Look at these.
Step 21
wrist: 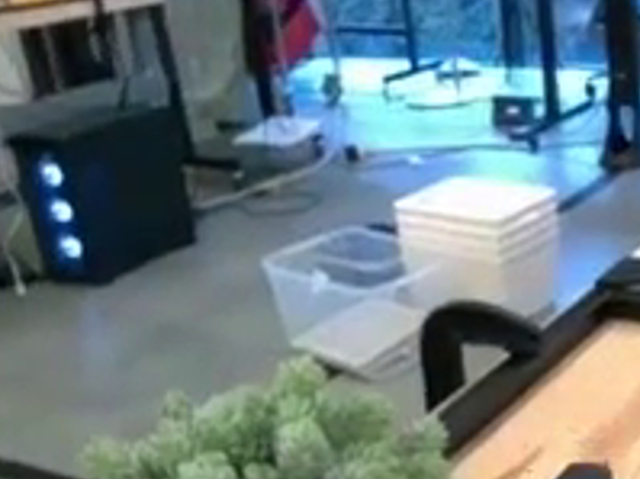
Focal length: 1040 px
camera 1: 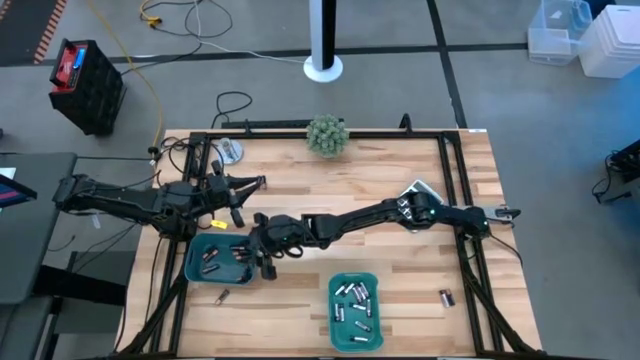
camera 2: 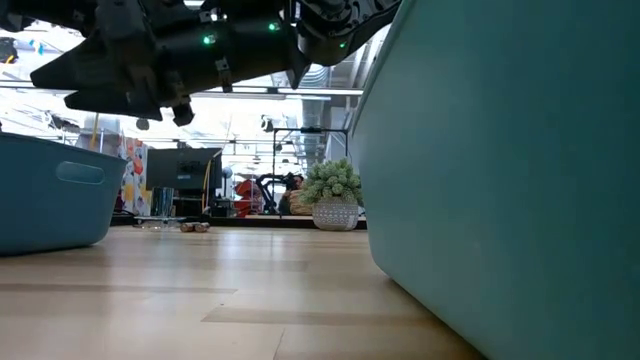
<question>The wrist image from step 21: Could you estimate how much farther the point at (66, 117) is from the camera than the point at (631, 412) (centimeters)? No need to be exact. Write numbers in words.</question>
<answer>three hundred twenty-nine centimetres</answer>
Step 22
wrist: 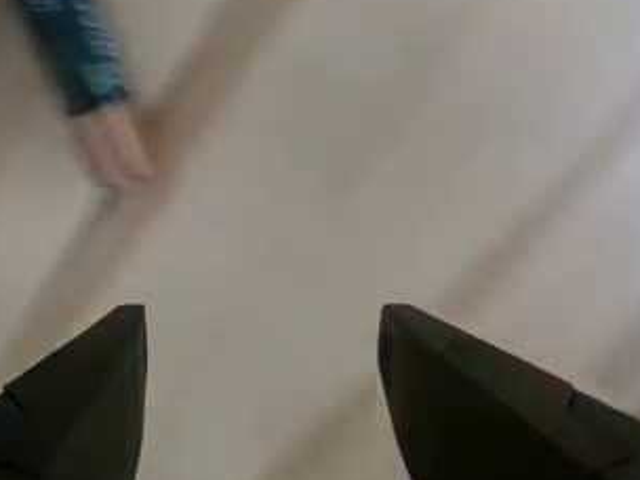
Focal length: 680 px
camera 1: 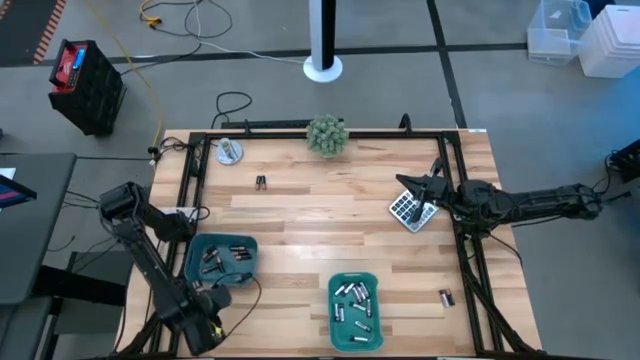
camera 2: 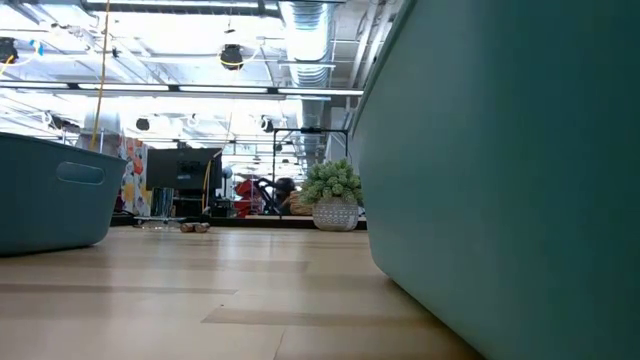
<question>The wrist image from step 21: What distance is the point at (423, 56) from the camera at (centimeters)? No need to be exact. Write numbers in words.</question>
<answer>five hundred sixty-six centimetres</answer>
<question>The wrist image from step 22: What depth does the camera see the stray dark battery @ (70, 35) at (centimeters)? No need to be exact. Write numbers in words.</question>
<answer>twelve centimetres</answer>
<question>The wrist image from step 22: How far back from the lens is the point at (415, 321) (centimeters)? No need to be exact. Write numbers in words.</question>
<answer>ten centimetres</answer>
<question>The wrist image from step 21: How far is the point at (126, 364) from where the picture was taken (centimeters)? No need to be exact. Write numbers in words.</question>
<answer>three hundred twenty-seven centimetres</answer>
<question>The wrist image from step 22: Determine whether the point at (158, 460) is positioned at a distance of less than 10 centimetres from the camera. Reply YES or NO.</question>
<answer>NO</answer>
